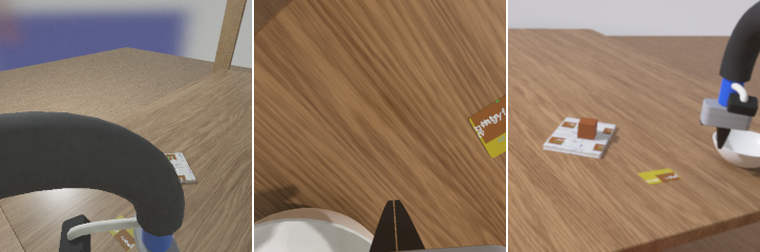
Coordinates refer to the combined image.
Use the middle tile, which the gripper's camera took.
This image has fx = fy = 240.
> Need depth of the spot at pixel <310, 124> from the camera. Answer in centimeters. Number only.
22.1
> Say how far the spot at pixel <337, 33> is from the spot at pixel <340, 250>. Answer in centimeters. Number only.
23.4
> Which one's further back, the spot at pixel <492, 197> or the spot at pixel <337, 33>?
spot at pixel <492, 197>
> Let me know the depth of the spot at pixel <389, 84>. Answer in centimeters. Number only.
20.7
> If you stretched a string from the spot at pixel <259, 98> straight to the spot at pixel <298, 30>, how long would it be? Answer in centimeters. Number only.
6.9
